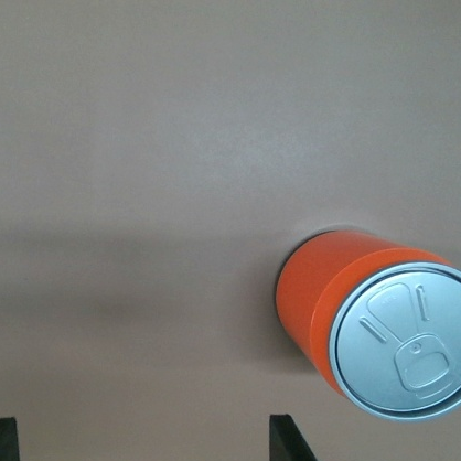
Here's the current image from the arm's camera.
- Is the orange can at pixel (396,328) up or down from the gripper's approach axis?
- The gripper should go down.
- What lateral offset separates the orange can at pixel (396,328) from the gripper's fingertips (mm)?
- About 233 millimetres to the right, I think.
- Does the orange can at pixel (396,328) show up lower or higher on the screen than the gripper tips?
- In the photo, the orange can at pixel (396,328) appears higher than the gripper tips.
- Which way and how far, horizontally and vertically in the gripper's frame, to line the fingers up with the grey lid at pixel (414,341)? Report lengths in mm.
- The gripper should go 251 millimetres to the right and 43 millimetres down.
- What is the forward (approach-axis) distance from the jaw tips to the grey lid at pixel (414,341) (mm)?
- 248 millimetres along the approach axis.
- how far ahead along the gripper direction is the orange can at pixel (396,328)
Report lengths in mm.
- Roughly 249 millimetres.
